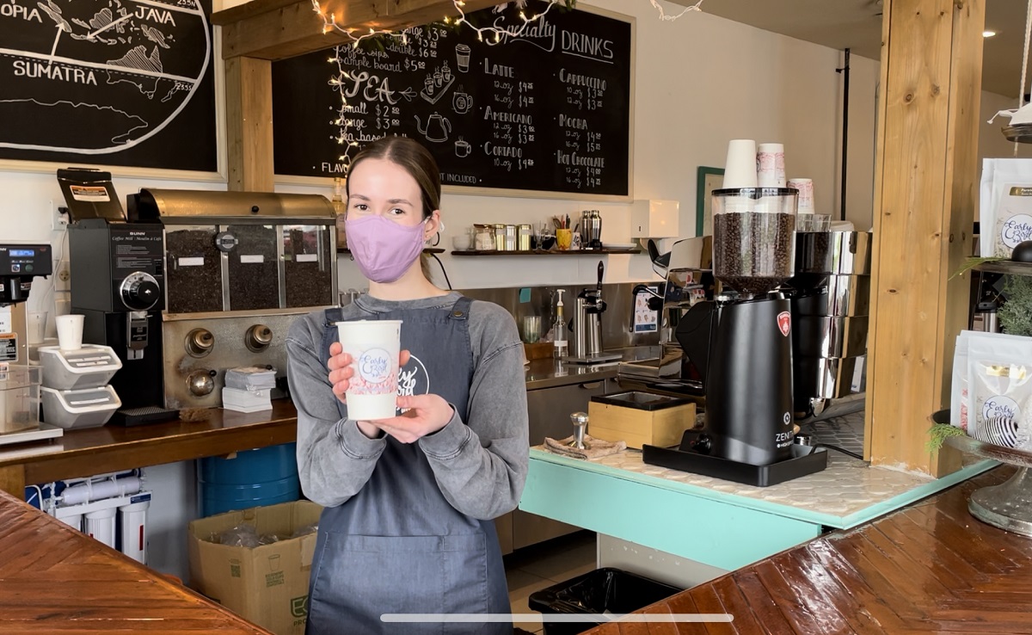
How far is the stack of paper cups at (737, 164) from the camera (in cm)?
202.1
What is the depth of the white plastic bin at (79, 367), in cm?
301.0
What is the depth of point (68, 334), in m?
3.021
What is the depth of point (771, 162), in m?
2.125
